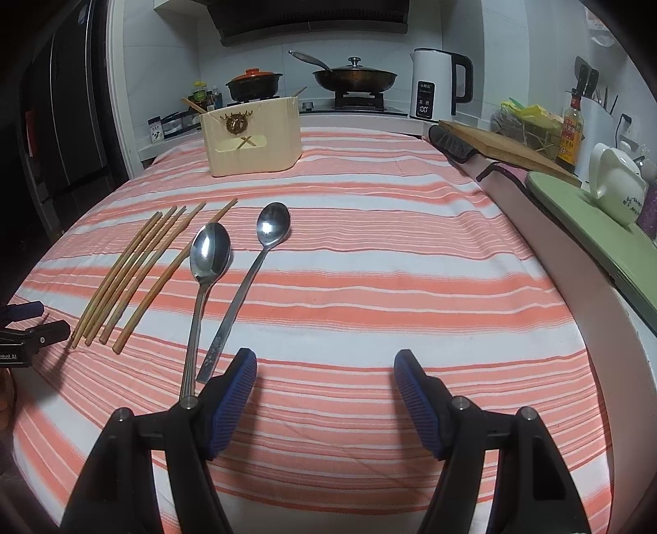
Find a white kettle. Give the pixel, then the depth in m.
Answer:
(437, 84), 0.482 m

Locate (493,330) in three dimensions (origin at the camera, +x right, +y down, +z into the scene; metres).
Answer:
(0.114, 0.031, 0.140)

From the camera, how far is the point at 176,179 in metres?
0.426

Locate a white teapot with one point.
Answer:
(616, 184)

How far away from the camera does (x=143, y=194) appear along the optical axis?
1.288 ft

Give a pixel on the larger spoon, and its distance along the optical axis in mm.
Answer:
[207, 262], 193 mm

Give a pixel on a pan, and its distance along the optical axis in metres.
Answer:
(353,79), 0.649 metres

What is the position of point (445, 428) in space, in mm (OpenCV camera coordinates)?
(38, 45, 63)

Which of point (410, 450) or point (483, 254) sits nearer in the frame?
point (410, 450)

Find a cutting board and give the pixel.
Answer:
(505, 145)

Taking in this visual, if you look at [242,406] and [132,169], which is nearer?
[242,406]

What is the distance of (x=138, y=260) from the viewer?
0.223m

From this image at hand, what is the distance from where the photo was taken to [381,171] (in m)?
0.358

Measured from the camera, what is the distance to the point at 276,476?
0.091 m

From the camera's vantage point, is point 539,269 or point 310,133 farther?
point 310,133

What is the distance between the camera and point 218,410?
7.1cm

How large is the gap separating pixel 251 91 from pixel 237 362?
3.475 ft

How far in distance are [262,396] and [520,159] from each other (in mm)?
420

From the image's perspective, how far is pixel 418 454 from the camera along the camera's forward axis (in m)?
0.094

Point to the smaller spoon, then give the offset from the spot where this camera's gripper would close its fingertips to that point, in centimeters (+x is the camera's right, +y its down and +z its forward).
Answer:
(255, 266), offset (-5.8, -5.1, 7.4)

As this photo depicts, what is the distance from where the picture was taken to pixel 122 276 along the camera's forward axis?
20.5 centimetres

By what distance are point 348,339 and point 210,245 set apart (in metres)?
0.139

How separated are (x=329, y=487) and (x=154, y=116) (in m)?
1.244
